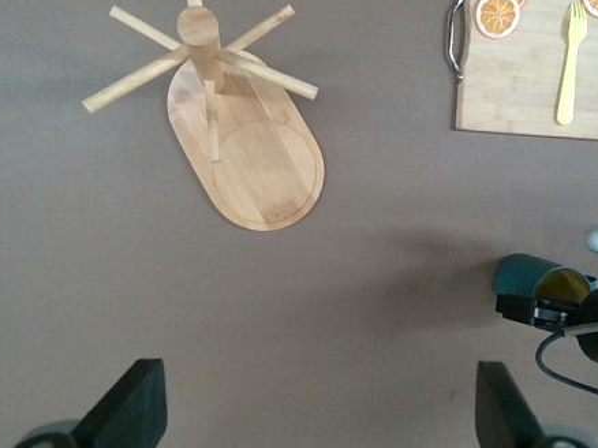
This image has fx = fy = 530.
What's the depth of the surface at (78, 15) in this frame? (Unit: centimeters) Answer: 58.1 centimeters
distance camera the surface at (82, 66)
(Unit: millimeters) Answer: 589 millimeters
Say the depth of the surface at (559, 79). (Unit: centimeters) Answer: 64.6 centimeters
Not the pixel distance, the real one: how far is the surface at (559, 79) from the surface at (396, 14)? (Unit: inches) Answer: 9.1 inches
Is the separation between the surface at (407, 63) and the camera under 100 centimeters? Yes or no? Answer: yes
